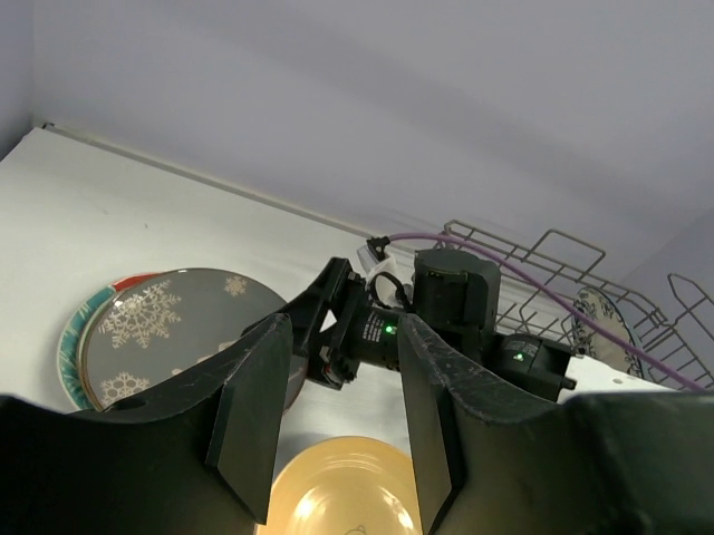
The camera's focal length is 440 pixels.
For the yellow-orange plate at [336, 490] and the point at [190, 219], whose distance to the camera is larger?
The point at [190, 219].
Find out if the point at [129, 217] is farther than 26 cm from the camera
Return a boolean.
True
How far is the red-and-teal plate at [70, 357] from me, looking through this camera? [cm]
About 39.6 cm.
How far off is the point at [169, 157] from whoever took this picture? [cm]
About 68.8 cm.
Is the point at [85, 431] more remote from the camera than the point at [440, 350]? Return a boolean.
False
